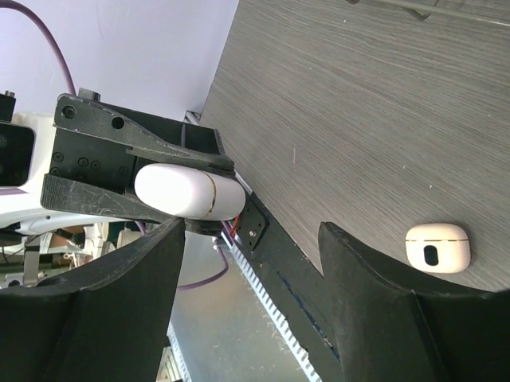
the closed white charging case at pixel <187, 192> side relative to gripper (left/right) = left
